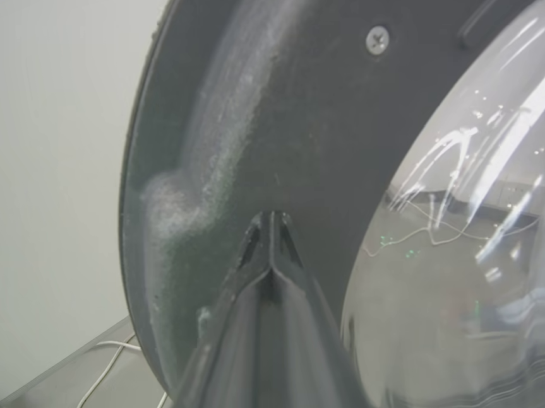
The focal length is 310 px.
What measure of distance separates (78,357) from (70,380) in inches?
1.97

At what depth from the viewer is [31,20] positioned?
0.396 m

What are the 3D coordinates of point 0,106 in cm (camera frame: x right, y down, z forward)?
(-37.2, -13.3, 40.9)

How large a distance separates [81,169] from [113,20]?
242 mm

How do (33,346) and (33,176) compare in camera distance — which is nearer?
(33,176)

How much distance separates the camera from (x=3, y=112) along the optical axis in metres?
0.414

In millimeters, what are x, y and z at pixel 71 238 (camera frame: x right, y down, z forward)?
(-357, 62, 545)

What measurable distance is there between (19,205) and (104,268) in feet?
0.662

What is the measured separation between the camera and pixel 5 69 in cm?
39.7

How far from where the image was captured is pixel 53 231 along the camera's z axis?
0.518 m

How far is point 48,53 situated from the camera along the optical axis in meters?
0.423

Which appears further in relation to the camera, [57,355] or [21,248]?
[57,355]

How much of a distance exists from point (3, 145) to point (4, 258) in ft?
0.601

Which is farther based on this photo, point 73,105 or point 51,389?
point 51,389

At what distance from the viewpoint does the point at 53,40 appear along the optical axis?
1.384 ft

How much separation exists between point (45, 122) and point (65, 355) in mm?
478

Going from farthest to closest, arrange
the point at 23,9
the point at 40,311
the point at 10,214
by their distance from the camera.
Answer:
1. the point at 40,311
2. the point at 10,214
3. the point at 23,9

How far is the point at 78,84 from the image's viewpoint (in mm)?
465

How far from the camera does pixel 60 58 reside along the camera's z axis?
1.427 feet

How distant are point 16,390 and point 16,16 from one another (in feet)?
2.144

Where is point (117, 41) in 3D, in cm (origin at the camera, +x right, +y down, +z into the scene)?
(-24.6, -25.7, 48.0)

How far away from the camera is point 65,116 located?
1.534ft

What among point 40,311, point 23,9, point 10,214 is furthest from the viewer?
point 40,311
